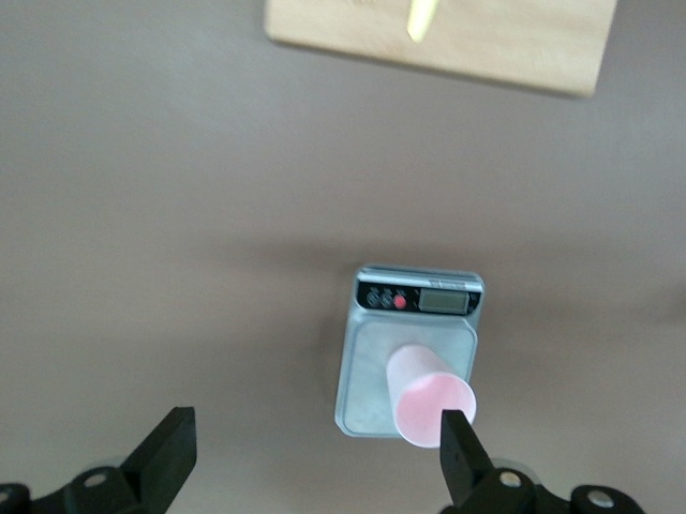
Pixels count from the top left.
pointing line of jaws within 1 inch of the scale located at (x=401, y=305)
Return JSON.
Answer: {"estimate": false}
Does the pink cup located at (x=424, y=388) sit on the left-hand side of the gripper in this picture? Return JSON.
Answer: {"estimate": false}
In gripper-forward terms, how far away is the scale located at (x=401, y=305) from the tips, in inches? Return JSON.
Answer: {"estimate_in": 11.4}
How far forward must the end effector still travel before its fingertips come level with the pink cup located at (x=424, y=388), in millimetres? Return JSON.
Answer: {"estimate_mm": 195}
